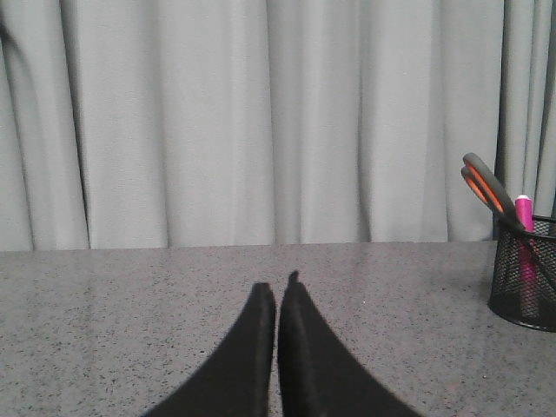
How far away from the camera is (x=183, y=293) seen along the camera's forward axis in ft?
1.579

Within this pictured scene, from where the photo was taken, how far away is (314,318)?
0.297ft

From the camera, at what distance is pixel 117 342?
0.383 meters

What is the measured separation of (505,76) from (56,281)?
27.66 inches

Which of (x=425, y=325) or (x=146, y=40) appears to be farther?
(x=146, y=40)

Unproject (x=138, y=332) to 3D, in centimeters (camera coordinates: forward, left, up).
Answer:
(40.0, 13.0, -13.1)

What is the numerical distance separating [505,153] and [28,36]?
2.364 ft

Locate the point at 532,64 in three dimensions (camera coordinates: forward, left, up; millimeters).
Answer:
(674, -395, 197)

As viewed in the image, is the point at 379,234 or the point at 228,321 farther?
the point at 379,234

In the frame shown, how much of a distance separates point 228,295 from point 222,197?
19.9 cm

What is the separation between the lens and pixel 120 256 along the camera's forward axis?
583mm

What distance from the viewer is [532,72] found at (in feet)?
2.219

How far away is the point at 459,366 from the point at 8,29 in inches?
25.08

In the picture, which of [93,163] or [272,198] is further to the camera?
[272,198]

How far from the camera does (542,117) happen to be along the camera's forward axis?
708mm

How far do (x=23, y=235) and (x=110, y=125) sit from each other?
0.197 meters

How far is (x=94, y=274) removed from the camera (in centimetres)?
52.4

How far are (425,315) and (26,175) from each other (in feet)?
1.764

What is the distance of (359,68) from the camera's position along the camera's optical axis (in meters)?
0.642

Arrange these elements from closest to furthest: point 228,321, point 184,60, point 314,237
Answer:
1. point 228,321
2. point 184,60
3. point 314,237

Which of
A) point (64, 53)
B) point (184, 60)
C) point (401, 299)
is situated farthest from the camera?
point (184, 60)

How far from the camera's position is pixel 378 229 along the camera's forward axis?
2.250 feet

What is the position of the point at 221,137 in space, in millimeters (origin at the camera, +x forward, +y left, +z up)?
(629, 83, 79)
